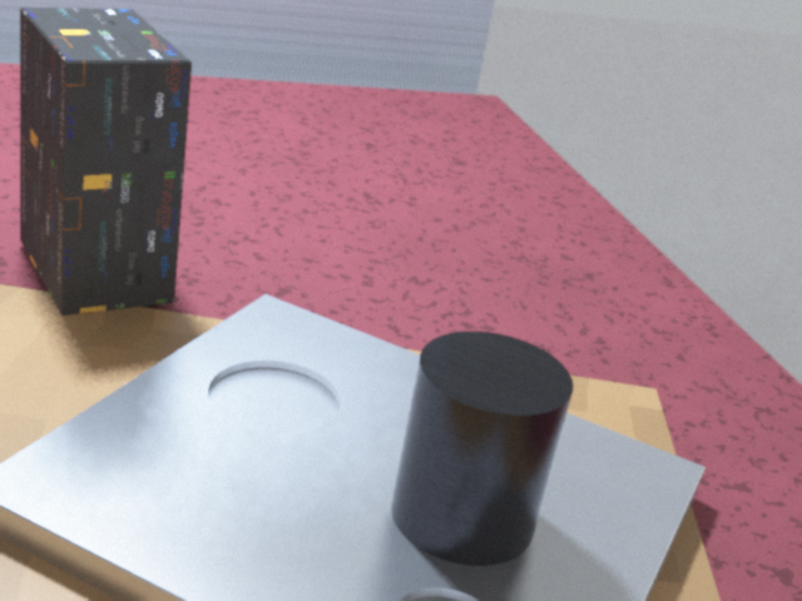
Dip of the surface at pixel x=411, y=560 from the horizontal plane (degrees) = 0°
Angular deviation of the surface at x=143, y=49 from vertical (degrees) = 90°
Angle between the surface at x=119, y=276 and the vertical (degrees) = 0°
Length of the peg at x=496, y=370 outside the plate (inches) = 2.1 in
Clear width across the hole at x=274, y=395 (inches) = 1.8 in
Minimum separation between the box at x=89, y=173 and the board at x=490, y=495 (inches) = 1.3 in
